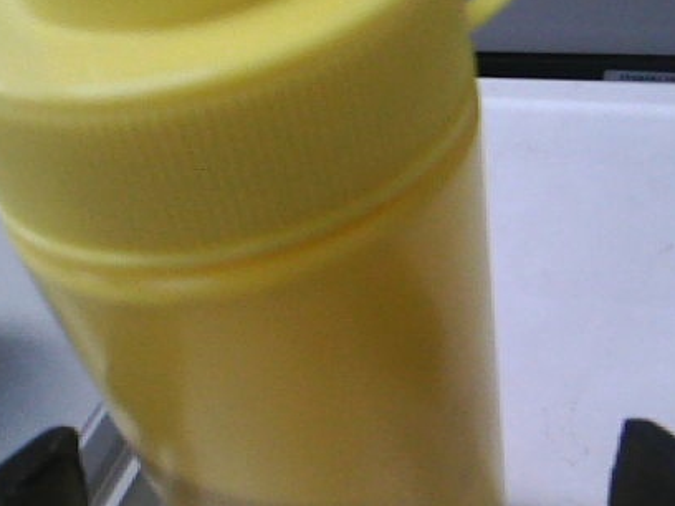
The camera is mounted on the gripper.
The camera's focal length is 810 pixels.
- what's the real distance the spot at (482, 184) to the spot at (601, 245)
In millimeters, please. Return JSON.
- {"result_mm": 182}
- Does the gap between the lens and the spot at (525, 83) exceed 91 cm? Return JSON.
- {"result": false}
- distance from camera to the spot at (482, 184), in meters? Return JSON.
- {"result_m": 0.114}
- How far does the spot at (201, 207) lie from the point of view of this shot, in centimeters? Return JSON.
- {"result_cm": 8.0}
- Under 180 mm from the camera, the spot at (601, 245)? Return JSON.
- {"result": false}
